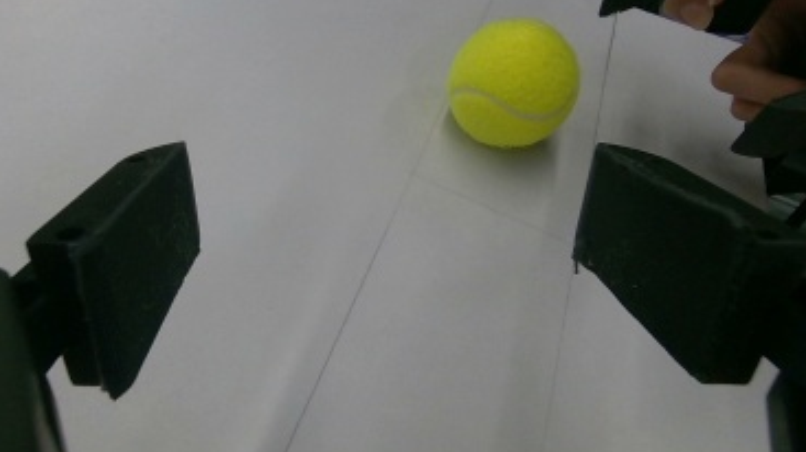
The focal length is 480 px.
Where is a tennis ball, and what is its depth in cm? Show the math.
Pixel: (515, 73)
Edge pixels: (449, 83), (578, 83)
Span in pixels = 578 − 449 = 129 px
Physical span ≈ 6.2 cm
Distance from the camera = focal length × physical span ÷ span in pixels = 480 × 6.2 ÷ 129 = 23.1 cm
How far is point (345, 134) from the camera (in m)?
0.263
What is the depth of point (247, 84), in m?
0.272
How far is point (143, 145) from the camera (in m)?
0.238
